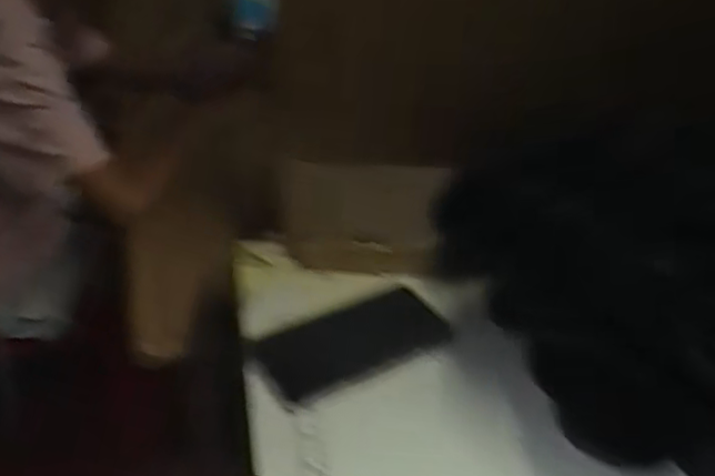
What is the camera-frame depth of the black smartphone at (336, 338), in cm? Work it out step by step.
Opposite edges: (265, 376), (431, 307)
Physical span across the view ≈ 15.2 cm
Span in the image = √((431 - 265)² + (376 - 307)²) = 180 px
Focal length ≈ 720 px
Depth = focal length · physical span / span in the image = 720 · 15.2 / 180 = 60.8 cm
